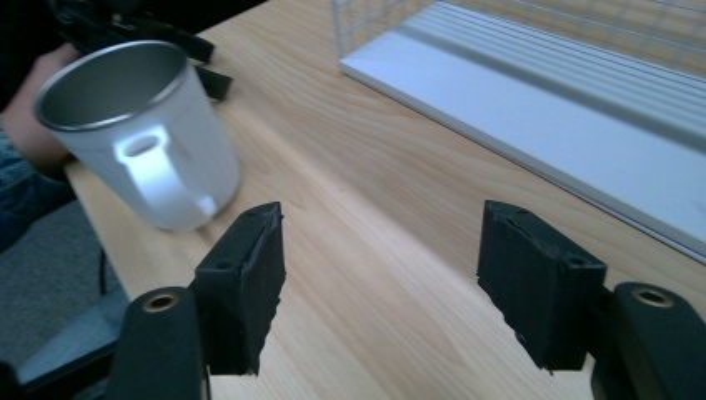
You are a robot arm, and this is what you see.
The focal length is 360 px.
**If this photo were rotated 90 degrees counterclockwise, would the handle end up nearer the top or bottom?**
Bottom.

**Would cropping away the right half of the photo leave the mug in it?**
Yes.

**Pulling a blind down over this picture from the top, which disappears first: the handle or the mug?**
The mug.

